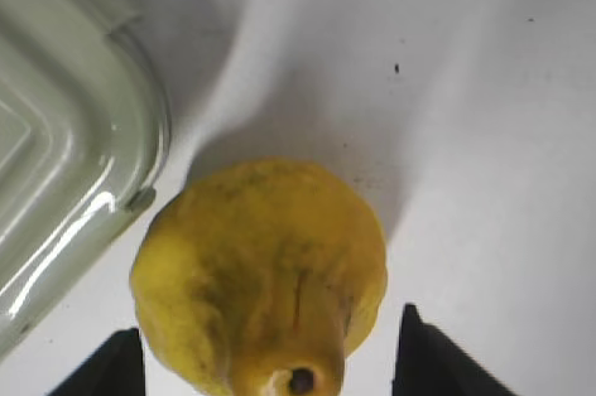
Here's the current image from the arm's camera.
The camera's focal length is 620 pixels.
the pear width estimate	6.6 cm.
